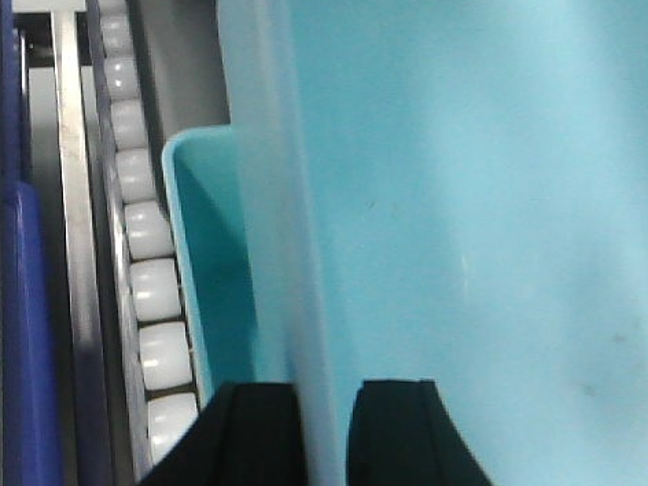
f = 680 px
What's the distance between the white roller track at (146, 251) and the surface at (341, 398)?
Around 23.4 centimetres, point to point.
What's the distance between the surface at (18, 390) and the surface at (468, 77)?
Around 23.6 centimetres, point to point.
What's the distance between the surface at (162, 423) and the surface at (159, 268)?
Around 8.5 centimetres, point to point.
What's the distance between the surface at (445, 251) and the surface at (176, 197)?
Around 14.5 centimetres, point to point.
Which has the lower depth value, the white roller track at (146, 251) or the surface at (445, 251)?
Closer: the surface at (445, 251)
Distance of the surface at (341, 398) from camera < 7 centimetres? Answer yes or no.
No
